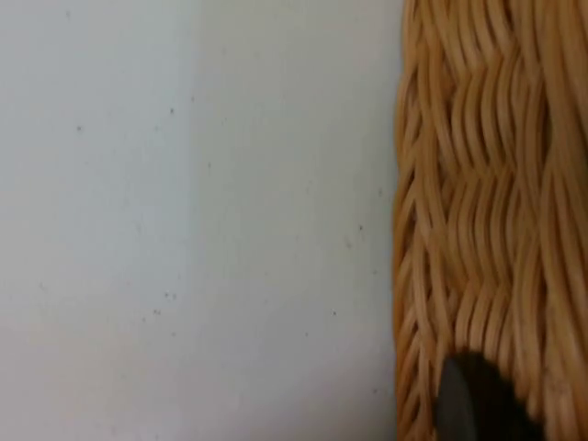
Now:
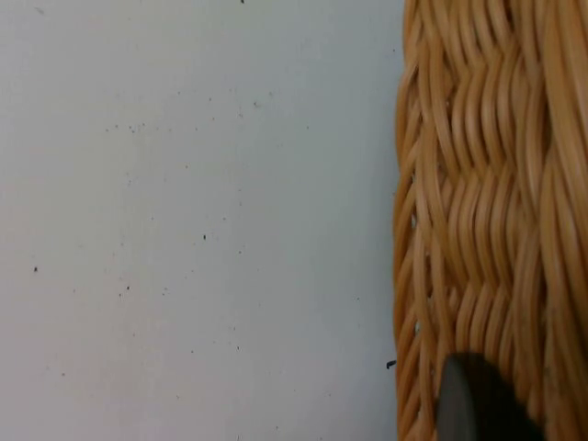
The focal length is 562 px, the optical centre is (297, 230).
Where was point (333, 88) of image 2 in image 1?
[248, 327]
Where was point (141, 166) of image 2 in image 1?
out of view
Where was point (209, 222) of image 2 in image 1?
out of view
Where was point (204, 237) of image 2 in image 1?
out of view
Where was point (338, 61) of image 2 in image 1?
[254, 267]
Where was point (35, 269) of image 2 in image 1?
out of view
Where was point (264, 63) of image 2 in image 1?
[75, 353]
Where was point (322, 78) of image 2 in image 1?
[224, 317]
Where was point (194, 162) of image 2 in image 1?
out of view
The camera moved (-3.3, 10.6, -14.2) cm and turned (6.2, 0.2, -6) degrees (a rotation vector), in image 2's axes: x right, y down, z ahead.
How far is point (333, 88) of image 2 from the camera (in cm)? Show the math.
In image 1: (248, 327)
Lens distortion: small
Without the rotation = (248, 327) rotated by (-6.2, -0.2, 6) degrees = (231, 385)
Disparity in y = 385 − 88 = 297 px
Pixels from centre = 385 − 230 = 155 px
Depth = (focal length × move down − pixels from centre × move ahead) ÷ disparity = (562 × 10.6 − 155 × (-14.2)) ÷ 297 = (5957.2 − (-2201)) ÷ 297 = 8158.2 ÷ 297 = 27.5 cm
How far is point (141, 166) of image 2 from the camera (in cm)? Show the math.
In image 1: out of view, so can't triangulate
Depth by eye ≈ 21.7 cm
